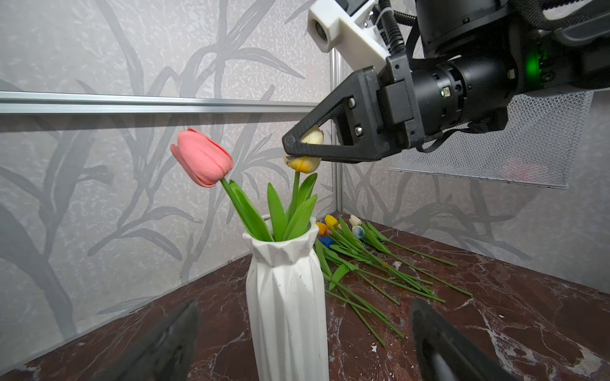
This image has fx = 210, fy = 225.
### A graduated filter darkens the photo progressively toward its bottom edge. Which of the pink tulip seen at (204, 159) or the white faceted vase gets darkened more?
the white faceted vase

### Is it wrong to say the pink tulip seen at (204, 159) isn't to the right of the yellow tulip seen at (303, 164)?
no

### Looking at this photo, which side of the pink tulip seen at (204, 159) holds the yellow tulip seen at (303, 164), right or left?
right

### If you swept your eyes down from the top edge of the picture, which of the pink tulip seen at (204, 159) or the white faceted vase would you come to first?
the pink tulip

